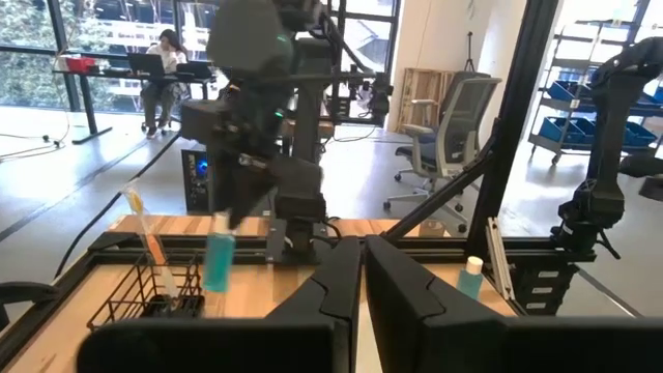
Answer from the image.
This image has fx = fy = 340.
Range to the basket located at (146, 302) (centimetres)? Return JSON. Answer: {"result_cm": 51}
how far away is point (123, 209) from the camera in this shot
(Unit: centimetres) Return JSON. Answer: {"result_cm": 239}
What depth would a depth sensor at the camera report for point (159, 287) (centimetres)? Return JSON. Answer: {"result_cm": 55}
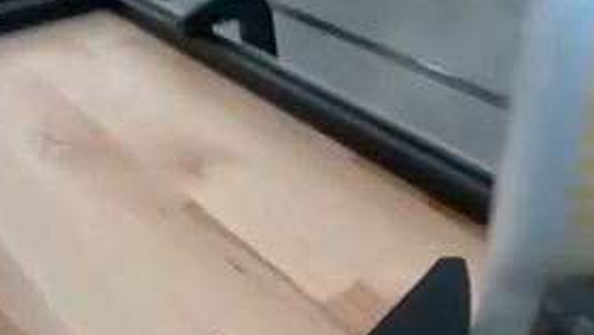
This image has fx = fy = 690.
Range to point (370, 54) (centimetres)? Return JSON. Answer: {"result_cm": 262}
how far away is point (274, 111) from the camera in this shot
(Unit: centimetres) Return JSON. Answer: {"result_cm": 48}
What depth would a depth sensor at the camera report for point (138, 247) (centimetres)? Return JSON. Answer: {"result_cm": 37}
